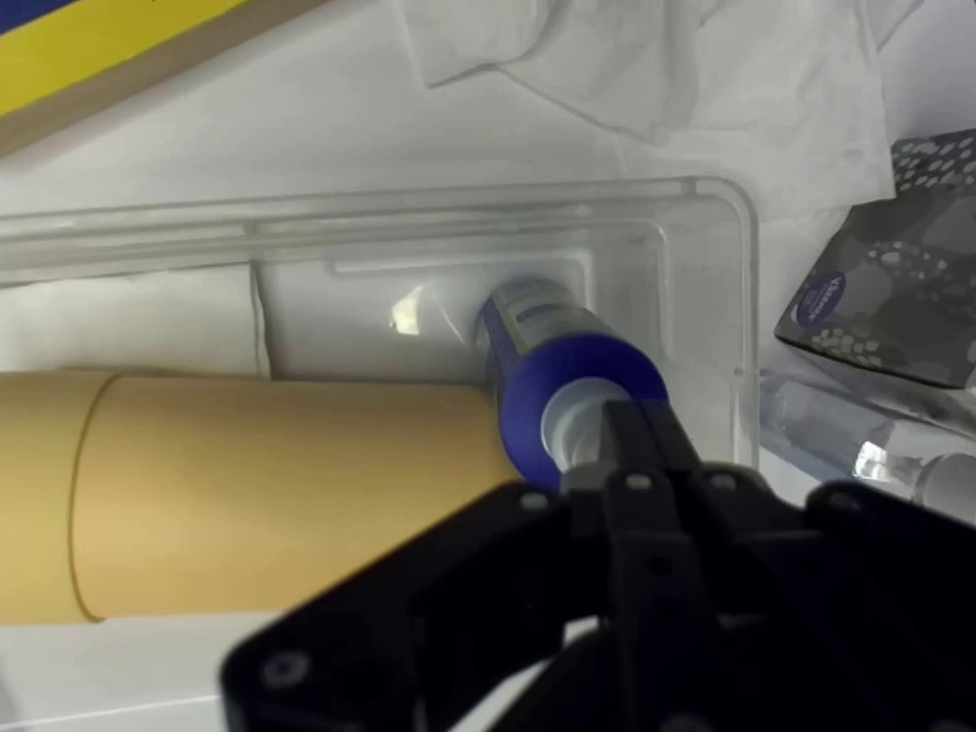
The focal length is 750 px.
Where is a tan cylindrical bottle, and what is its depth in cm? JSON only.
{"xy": [249, 498], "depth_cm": 26.1}
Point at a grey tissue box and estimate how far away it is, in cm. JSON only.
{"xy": [951, 245], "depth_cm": 28.9}
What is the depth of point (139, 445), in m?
0.261
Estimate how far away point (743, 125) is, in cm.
34.3
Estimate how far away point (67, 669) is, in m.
0.354
